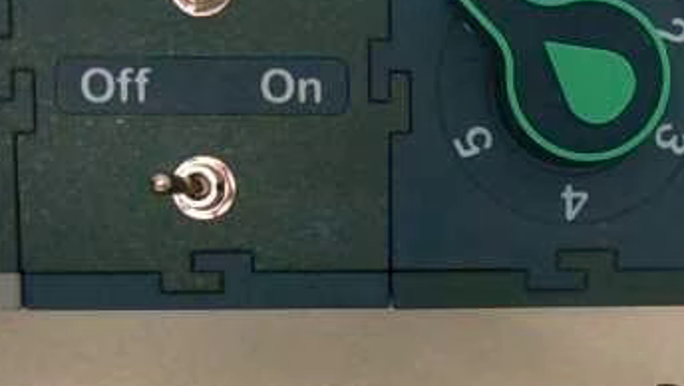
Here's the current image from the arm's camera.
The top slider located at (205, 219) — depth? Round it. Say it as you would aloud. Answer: no top slider in view
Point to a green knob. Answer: (581, 78)
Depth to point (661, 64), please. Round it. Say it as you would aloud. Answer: twenty-one centimetres
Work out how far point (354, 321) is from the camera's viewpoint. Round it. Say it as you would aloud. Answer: thirty-one centimetres
